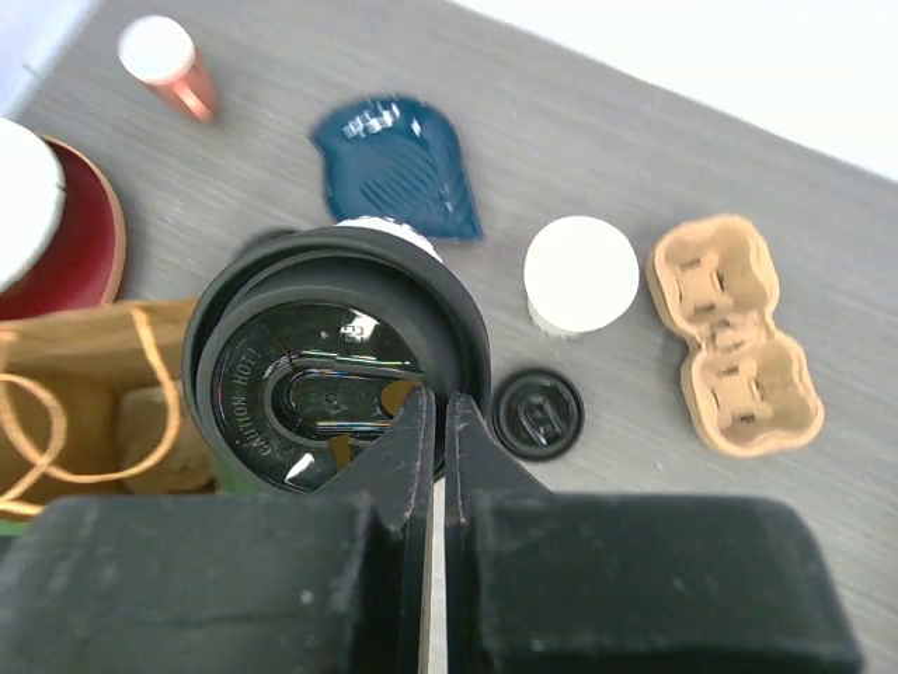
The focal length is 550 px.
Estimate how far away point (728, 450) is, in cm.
46.1
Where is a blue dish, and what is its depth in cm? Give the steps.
Position in the image: (390, 153)
Opposite edges: (326, 194), (460, 158)
Apparent span = sqrt((460 - 326)^2 + (194 - 158)^2) = 139 px
Actual span ≈ 14.4 cm
Depth = focal length * actual span / apparent span = 550 * 14.4 / 139 = 57.0 cm
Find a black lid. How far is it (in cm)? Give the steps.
Position in the image: (538, 406)
Opposite edges: (537, 369), (537, 459)
Apparent span = 459 - 369 = 90 px
Actual span ≈ 8.0 cm
Depth = focal length * actual span / apparent span = 550 * 8.0 / 90 = 48.9 cm
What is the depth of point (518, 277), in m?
0.57
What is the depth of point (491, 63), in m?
0.62
